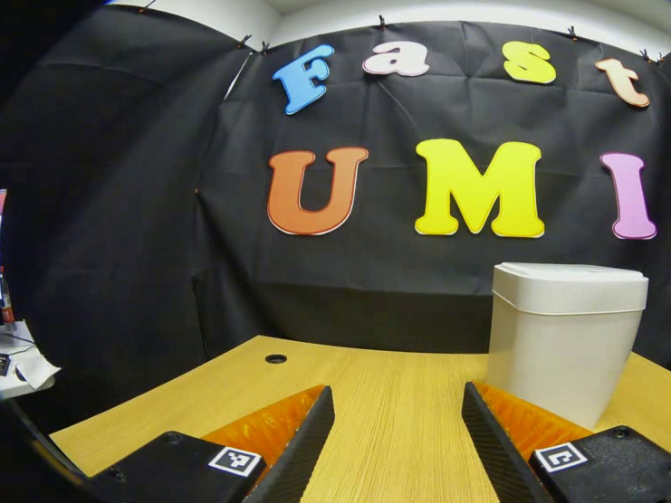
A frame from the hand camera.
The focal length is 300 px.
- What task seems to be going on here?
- Possibly handling the white container
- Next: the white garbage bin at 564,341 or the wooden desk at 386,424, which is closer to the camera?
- The white garbage bin.
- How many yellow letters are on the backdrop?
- Two
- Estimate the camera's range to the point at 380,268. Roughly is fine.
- About 0.68 m.
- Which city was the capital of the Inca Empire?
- Cusco was the capital of the Inca Empire.
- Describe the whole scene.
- A gripper with orange fingers and square printed markers is held open over a light wooden table. A white lidded container stands on the right side of the table. Behind it hangs a black cloth with colourful letters spelling "Fast UMI".
